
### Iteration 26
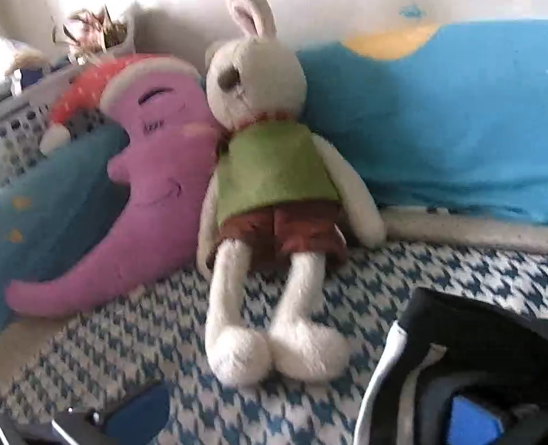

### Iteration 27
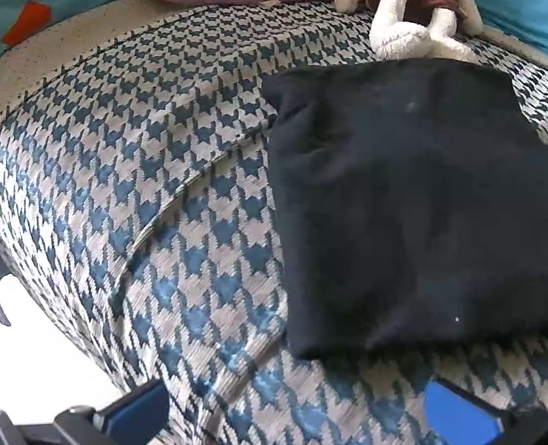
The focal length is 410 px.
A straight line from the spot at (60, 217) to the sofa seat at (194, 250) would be 10.0 cm long.
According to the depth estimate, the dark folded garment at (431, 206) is 19.1 cm from the camera.
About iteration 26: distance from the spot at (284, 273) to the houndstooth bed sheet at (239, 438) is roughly 13.2 cm
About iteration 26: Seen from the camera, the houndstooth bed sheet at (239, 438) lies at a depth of 23.8 cm.
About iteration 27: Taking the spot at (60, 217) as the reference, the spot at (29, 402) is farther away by 24.7 cm.
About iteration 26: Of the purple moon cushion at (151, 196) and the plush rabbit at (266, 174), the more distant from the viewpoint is the purple moon cushion.
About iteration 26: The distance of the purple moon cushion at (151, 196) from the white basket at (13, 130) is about 27.3 cm.
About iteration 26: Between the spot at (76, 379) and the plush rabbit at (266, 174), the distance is 24.9 cm.
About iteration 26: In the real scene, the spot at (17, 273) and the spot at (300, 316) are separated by 34.9 cm, point to point.
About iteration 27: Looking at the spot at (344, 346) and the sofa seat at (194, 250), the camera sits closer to the spot at (344, 346).
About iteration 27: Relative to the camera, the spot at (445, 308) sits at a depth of 15.8 cm.
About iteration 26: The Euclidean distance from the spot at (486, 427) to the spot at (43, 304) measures 44.7 cm.
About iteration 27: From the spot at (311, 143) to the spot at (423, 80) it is 10.4 cm.
